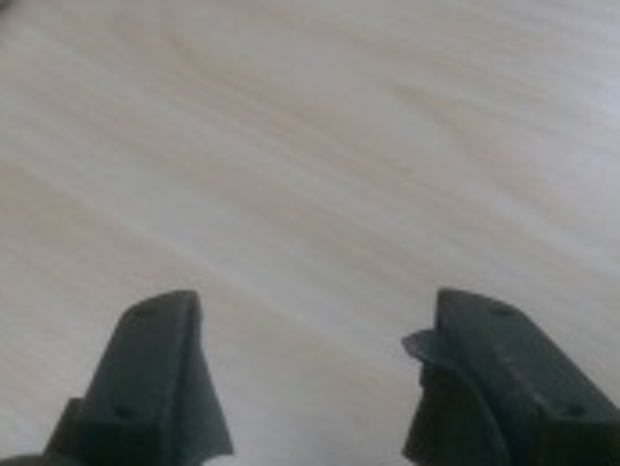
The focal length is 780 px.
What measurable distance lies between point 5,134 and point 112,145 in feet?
0.09

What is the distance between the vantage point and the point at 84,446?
68mm

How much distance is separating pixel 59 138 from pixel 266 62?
0.06 metres

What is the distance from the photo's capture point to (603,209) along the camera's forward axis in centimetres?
16.5

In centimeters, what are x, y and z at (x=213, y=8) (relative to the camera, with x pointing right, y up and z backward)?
(-2.7, 6.0, -21.5)

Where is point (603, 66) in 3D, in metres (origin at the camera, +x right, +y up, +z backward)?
(0.070, 0.039, -0.197)

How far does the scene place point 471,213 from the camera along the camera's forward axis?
165 mm

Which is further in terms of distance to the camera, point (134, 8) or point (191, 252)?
point (134, 8)

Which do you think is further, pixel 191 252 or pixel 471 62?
pixel 471 62

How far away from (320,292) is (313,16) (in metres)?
0.09

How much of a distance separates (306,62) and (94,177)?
0.201ft

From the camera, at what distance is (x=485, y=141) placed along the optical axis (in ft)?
0.59

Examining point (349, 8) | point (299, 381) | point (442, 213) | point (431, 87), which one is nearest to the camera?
point (299, 381)

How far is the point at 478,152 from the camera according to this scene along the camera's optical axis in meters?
0.18

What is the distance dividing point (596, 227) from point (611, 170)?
0.057ft

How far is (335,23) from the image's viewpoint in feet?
0.69

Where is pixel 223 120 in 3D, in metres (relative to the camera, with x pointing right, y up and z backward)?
(-0.021, 0.026, -0.185)

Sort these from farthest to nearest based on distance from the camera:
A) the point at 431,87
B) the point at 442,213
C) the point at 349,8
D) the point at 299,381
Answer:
the point at 349,8
the point at 431,87
the point at 442,213
the point at 299,381

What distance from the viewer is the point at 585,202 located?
167 mm

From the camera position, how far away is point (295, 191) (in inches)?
6.65

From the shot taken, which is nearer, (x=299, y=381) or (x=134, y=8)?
(x=299, y=381)

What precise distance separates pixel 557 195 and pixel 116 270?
0.09 metres

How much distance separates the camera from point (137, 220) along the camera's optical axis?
163mm
